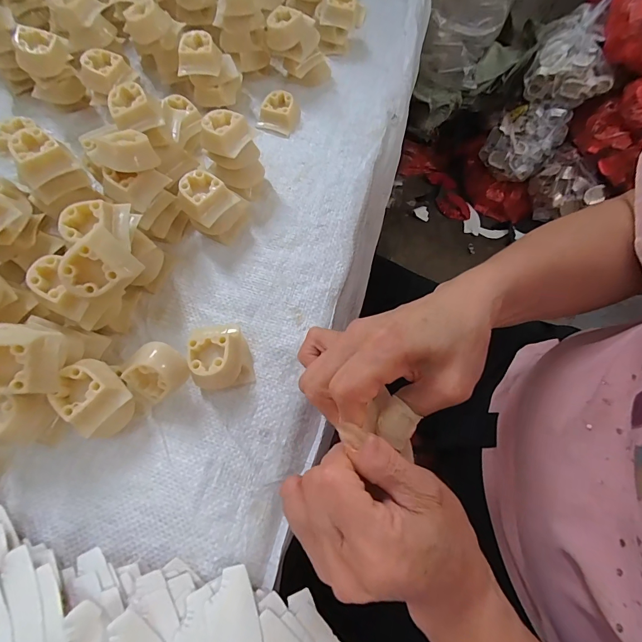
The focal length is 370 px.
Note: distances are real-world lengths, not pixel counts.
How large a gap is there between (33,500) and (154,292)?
0.169m

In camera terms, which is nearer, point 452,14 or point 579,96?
point 452,14

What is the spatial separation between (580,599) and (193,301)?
0.335 meters

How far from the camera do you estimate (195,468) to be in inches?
10.01

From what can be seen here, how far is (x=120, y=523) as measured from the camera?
245 mm

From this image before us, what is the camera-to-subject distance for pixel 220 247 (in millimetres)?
328

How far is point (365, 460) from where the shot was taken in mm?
169

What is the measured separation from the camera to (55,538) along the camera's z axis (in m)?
0.243

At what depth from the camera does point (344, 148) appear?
0.367 m

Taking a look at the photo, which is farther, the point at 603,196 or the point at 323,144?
the point at 603,196

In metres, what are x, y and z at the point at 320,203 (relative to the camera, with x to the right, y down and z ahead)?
(0.000, -0.110, 0.342)

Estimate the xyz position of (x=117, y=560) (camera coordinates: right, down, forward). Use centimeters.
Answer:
(-13.1, 15.4, 23.6)

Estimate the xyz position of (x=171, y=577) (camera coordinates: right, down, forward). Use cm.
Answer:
(-9.0, 15.4, 22.0)

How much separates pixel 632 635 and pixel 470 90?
118.9 centimetres

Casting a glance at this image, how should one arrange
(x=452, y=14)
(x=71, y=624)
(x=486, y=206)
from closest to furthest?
(x=71, y=624) < (x=452, y=14) < (x=486, y=206)

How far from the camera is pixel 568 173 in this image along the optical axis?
100.9 cm

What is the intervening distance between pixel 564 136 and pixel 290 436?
123.4 cm

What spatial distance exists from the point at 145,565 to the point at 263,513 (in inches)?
3.15

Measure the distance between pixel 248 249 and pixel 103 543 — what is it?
0.240 metres

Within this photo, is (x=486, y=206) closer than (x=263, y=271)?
No

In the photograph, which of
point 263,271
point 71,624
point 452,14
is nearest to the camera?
point 71,624

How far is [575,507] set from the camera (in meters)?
0.225

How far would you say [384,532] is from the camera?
0.499 feet
